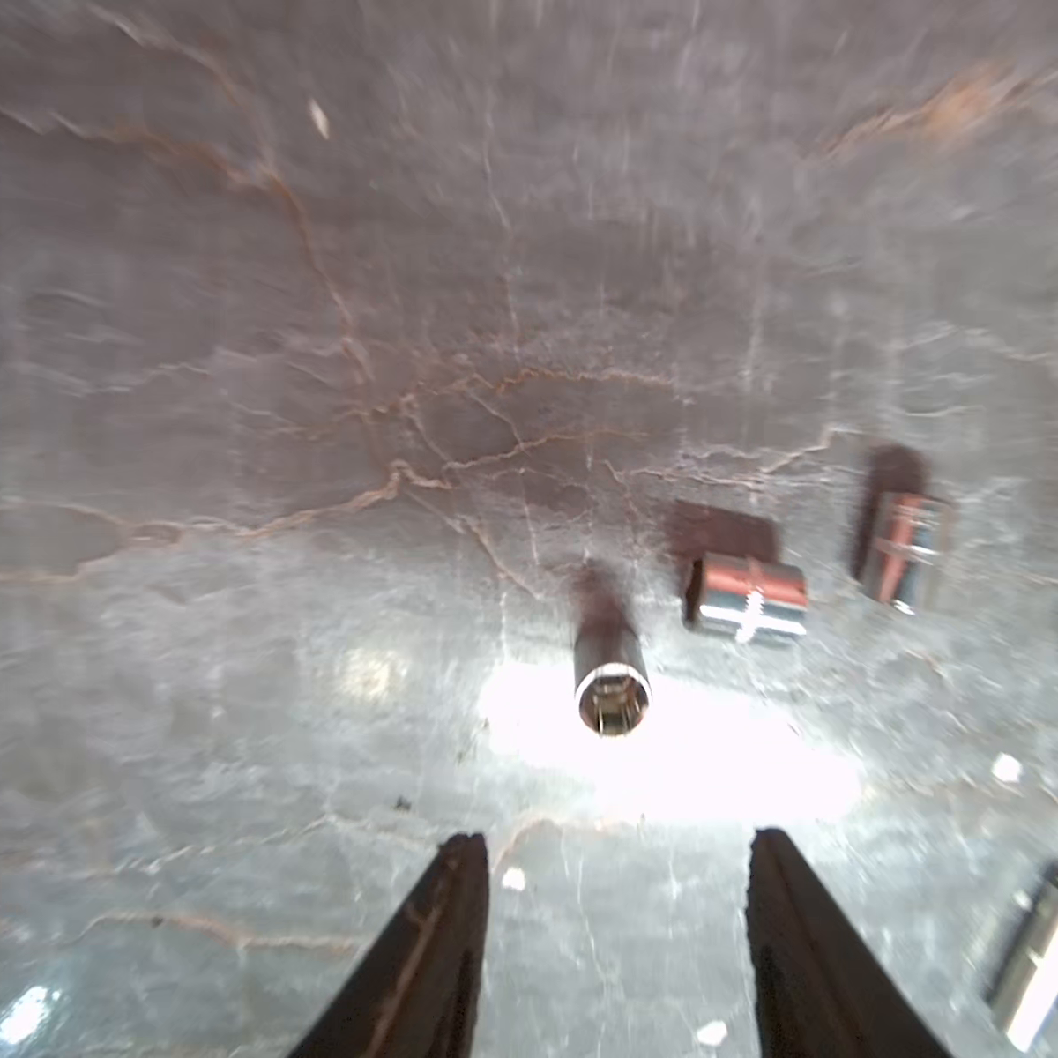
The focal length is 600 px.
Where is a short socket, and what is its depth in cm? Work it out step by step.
Location: (614, 692)
Opposite edges: (605, 625), (617, 735)
Size in pixels = sqrt((617 - 605)^2 + (735 - 625)^2) = 111 px
Physical size ≈ 2.7 cm
Distance = focal length * physical size / size in pixels = 600 * 2.7 / 111 = 14.6 cm
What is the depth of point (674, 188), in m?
0.14
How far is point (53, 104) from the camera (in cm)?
12.5
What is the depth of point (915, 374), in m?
0.15
